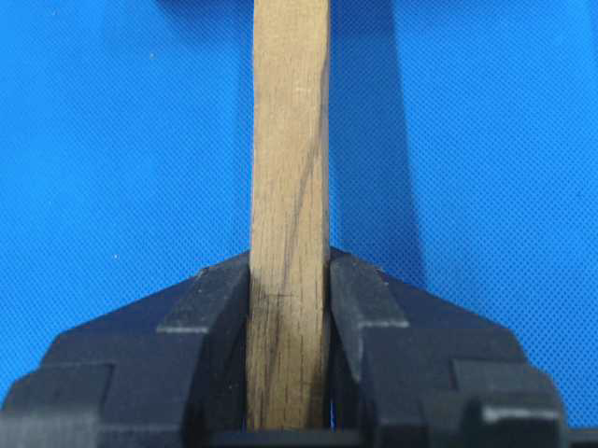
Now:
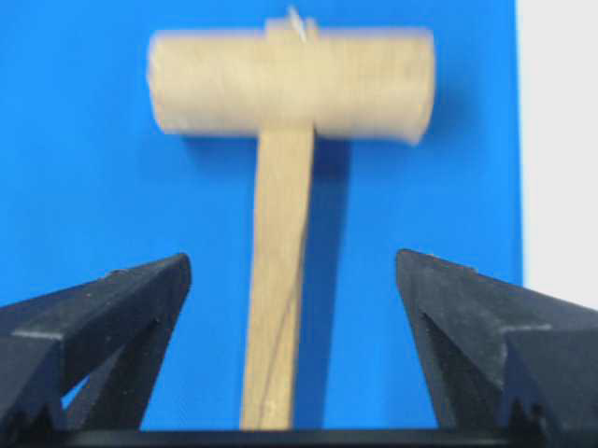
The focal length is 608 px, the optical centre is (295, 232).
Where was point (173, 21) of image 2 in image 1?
out of view
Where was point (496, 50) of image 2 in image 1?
out of view
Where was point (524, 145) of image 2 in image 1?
out of view
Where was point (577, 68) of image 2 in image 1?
out of view
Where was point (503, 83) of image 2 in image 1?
out of view
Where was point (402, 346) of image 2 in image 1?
[470, 255]
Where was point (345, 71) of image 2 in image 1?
out of view
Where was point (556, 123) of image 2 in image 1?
out of view
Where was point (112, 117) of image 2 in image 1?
out of view
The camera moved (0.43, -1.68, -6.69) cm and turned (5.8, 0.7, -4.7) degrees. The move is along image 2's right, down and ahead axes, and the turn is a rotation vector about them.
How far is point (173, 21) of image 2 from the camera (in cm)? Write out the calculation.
In image 1: out of view, so can't triangulate
Estimated depth ~ 30.4 cm
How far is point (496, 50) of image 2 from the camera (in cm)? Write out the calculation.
In image 1: out of view, so can't triangulate
Estimated depth ~ 28.4 cm
